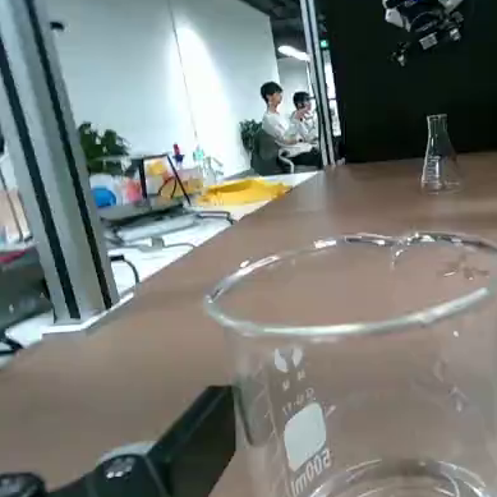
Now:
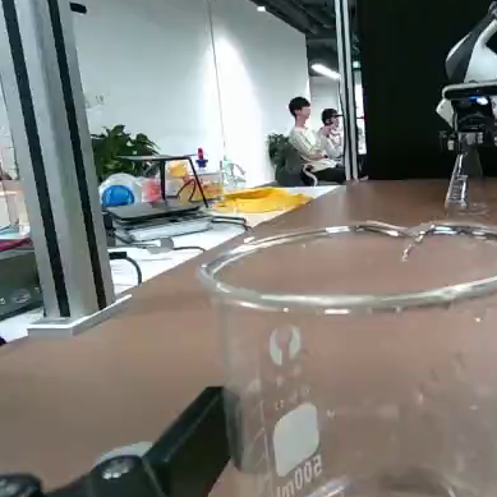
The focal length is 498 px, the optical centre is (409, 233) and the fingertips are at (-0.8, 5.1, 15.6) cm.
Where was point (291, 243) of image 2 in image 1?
[282, 260]
